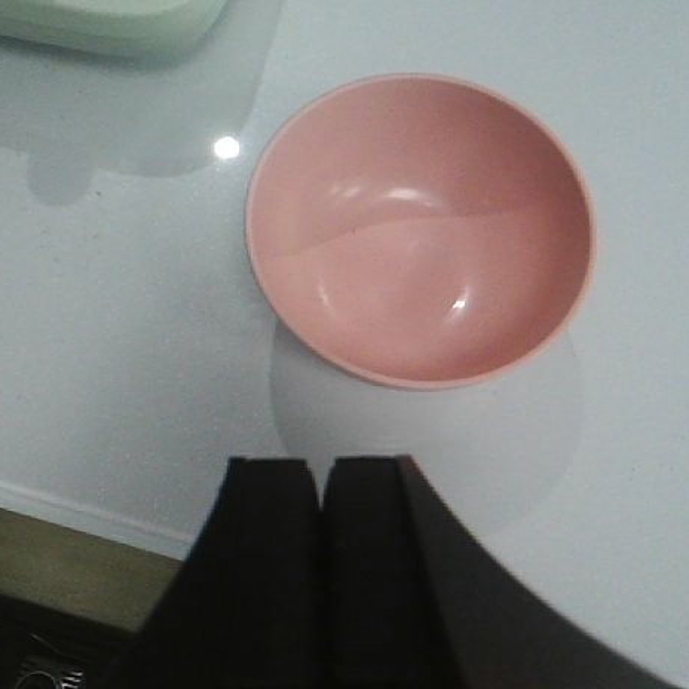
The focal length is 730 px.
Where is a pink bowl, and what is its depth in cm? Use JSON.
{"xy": [422, 239], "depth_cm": 33.3}
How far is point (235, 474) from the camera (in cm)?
10.7
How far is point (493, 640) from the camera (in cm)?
7.1
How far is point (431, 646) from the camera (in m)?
0.075
